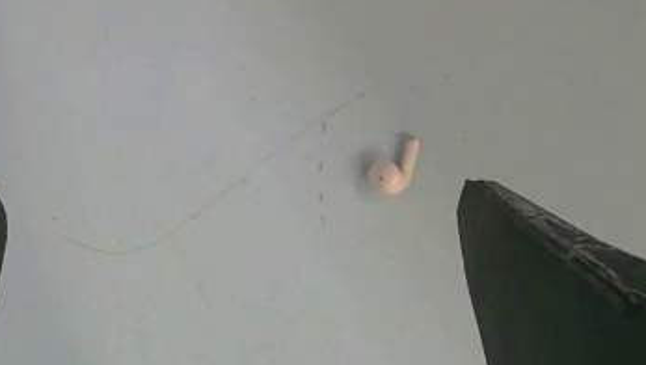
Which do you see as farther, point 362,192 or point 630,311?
point 362,192

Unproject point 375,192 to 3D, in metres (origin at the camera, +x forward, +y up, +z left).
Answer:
(0.385, -0.004, -0.023)

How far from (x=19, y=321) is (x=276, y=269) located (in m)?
0.13

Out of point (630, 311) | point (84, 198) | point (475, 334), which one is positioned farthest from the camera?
point (84, 198)

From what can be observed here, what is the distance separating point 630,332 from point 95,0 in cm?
38.0

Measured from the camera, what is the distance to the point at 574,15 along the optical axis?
39.7cm

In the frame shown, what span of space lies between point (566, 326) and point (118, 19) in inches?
13.93

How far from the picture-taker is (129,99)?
40.3 cm

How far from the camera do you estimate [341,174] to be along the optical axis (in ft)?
1.27

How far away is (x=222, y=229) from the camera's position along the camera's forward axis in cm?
38.6

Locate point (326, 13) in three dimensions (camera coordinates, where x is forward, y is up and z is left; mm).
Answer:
(406, 86, -1)

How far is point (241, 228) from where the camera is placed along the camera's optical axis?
38.5cm

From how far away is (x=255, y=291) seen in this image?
37.8 centimetres

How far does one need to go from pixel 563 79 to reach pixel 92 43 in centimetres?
23.8

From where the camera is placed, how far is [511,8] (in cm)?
40.0

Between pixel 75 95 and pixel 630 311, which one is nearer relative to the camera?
pixel 630 311

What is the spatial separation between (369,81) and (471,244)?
0.26m

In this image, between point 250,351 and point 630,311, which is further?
point 250,351

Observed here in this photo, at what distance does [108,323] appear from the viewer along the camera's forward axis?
37.9 cm

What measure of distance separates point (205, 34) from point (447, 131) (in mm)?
132

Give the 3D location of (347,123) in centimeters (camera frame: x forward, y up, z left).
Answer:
(39.3, 2.9, -1.1)

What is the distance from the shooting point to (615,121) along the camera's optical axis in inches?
15.15

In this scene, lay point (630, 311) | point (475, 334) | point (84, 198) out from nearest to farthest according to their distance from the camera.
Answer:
point (630, 311)
point (475, 334)
point (84, 198)
